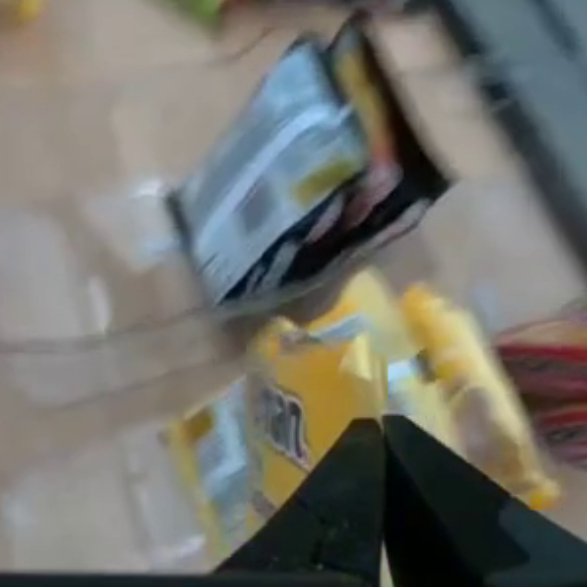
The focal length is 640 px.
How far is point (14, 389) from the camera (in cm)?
36.3
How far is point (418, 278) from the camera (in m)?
0.444
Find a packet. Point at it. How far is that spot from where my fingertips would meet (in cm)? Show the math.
Where the fingertips would meet: at (374, 442), depth ≈ 10.9 cm
Packet: at (259, 203), depth ≈ 34.9 cm
Forward = object depth - fingertip depth = 34.9 - 10.9 = 24.0 cm
Right of the fingertips ≈ -4.0 cm
Down from the fingertips ≈ -8.9 cm
Distance = sqrt(forward^2 + right^2 + down^2) = sqrt(24.0^2 + (-4.0)^2 + (-8.9)^2) = 25.9 cm
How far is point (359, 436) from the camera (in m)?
0.095
